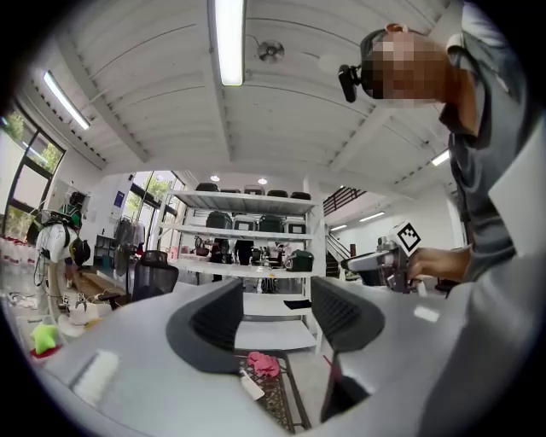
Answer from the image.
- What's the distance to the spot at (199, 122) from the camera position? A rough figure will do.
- about 146cm
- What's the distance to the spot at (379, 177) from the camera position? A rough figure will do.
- about 251cm
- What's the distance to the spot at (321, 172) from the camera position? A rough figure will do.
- about 234cm
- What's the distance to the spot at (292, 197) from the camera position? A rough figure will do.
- about 178cm
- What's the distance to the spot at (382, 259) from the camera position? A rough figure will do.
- about 23cm
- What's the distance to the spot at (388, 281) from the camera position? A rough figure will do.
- about 24cm
